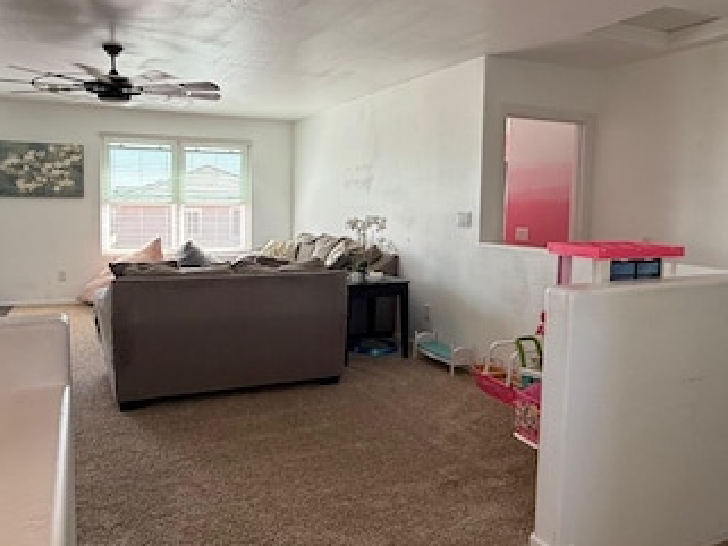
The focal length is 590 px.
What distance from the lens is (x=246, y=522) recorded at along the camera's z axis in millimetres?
2371

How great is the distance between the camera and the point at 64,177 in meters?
6.76

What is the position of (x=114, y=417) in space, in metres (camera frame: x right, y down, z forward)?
(-1.45, 0.83, 3.45)

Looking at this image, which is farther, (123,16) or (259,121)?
(259,121)

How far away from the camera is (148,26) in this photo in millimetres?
3630

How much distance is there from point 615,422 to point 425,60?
10.4ft

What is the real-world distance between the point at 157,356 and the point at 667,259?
9.19ft

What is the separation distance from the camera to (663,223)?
4.32 metres

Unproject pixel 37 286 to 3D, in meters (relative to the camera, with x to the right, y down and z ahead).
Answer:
(-3.77, 0.15, 6.78)

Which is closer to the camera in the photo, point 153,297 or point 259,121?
point 153,297

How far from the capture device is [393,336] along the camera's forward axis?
5.31m

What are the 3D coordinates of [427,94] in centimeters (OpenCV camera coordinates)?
(54, -154, 500)

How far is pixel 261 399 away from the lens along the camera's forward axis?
3.77m

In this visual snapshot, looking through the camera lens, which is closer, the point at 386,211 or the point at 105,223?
the point at 386,211

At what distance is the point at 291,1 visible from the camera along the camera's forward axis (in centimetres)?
314

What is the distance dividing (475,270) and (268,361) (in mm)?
1681

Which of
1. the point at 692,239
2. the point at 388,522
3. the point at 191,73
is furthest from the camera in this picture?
the point at 191,73

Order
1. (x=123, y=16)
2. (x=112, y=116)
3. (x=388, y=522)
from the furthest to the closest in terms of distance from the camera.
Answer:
(x=112, y=116) → (x=123, y=16) → (x=388, y=522)

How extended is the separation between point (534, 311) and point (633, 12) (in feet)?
6.11

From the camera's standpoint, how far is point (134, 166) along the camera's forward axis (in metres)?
7.13

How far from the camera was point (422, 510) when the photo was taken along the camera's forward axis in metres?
2.47

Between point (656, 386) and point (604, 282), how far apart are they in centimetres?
43

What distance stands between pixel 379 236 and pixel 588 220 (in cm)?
190
